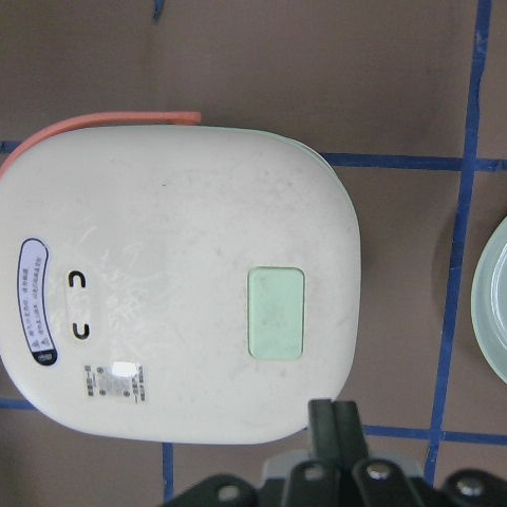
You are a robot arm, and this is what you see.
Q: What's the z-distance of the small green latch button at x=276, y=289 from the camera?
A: It's roughly 22.3 cm from the lens.
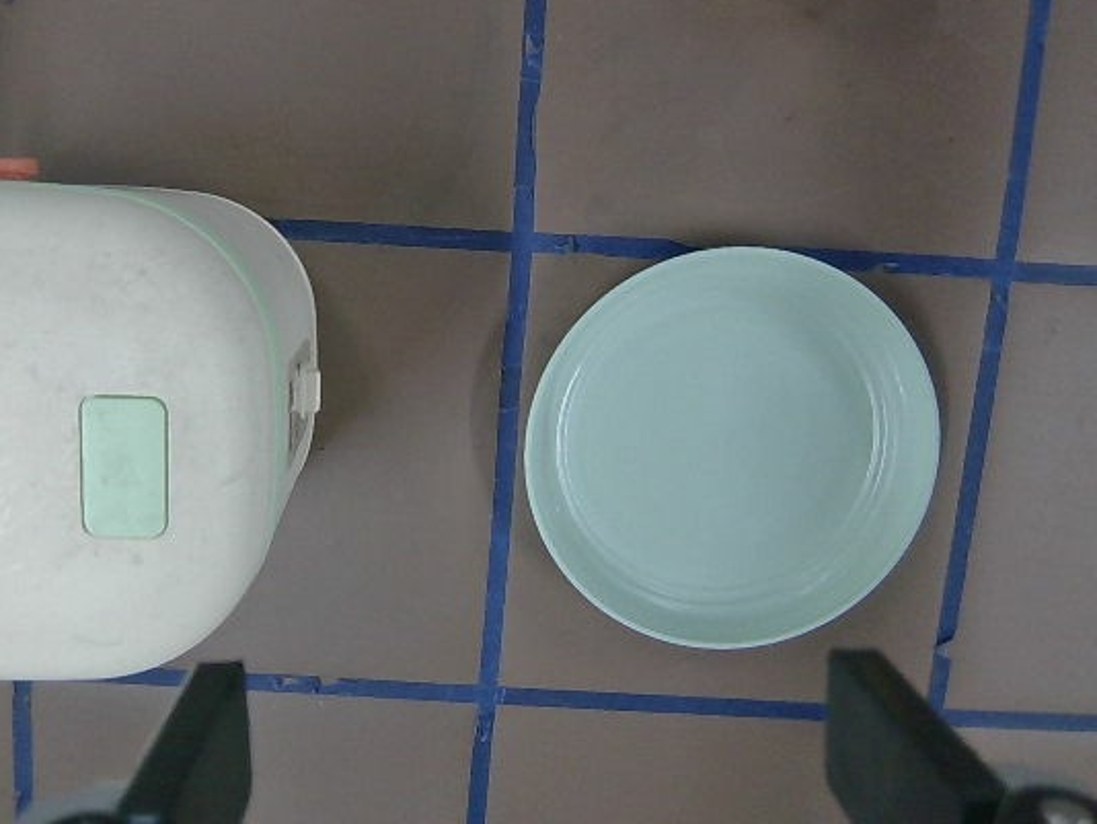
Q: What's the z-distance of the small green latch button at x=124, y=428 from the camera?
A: It's roughly 28.9 cm from the lens.
